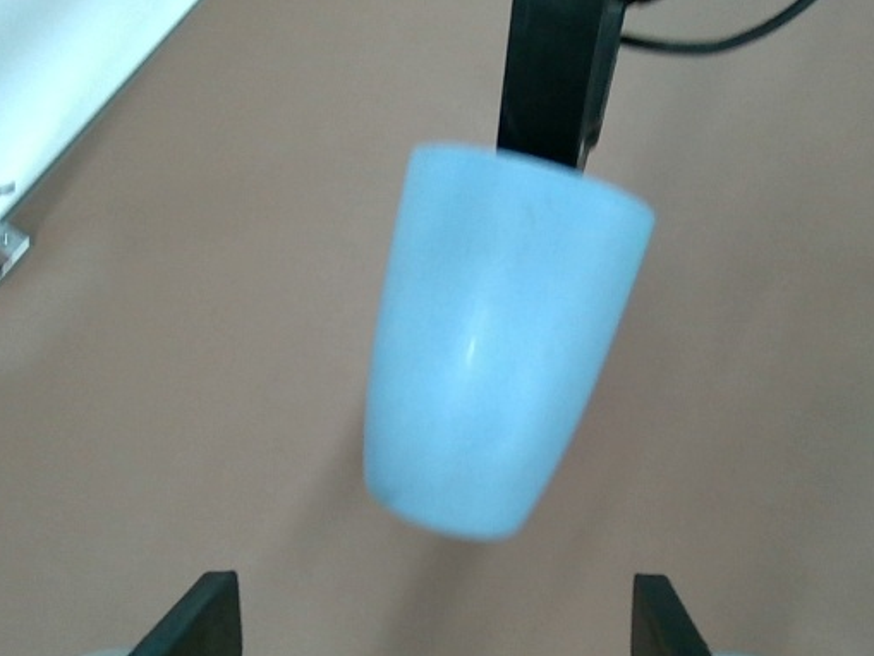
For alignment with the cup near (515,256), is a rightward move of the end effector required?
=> Yes.
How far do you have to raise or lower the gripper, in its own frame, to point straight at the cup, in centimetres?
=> Up by 9.2cm.
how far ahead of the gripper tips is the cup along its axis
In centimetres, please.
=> Roughly 6.0cm.
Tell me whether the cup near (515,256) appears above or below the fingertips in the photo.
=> Above.
